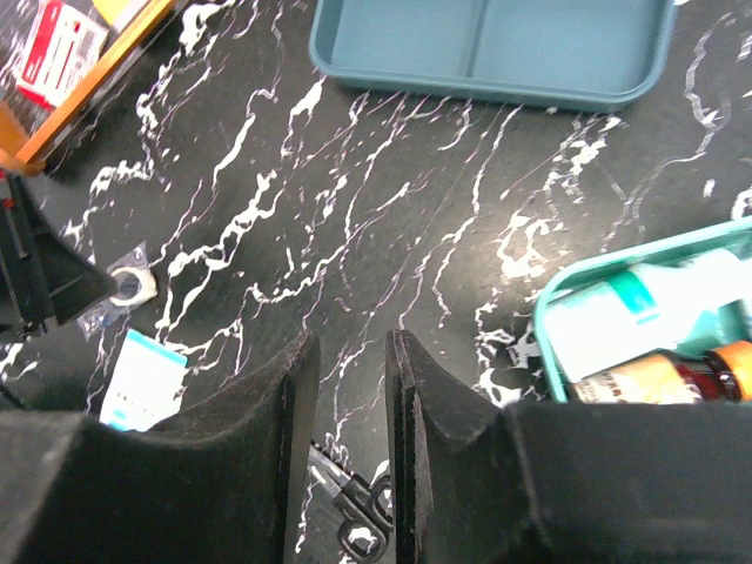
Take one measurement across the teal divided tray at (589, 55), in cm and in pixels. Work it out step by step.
True size ≈ 21.2 cm
Edges: (310, 55), (665, 55)
Size in the image = 665 − 310 = 355 px
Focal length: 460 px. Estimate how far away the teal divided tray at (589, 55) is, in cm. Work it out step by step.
Depth = focal length × true size ÷ size in the image = 460 × 21.2 ÷ 355 = 27.5 cm
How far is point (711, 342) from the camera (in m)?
0.253
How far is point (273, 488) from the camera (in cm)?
7.6
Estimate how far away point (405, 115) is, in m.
0.317
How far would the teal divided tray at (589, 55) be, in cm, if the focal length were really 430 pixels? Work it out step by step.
Depth = focal length × true size ÷ size in the image = 430 × 21.2 ÷ 355 = 25.7 cm
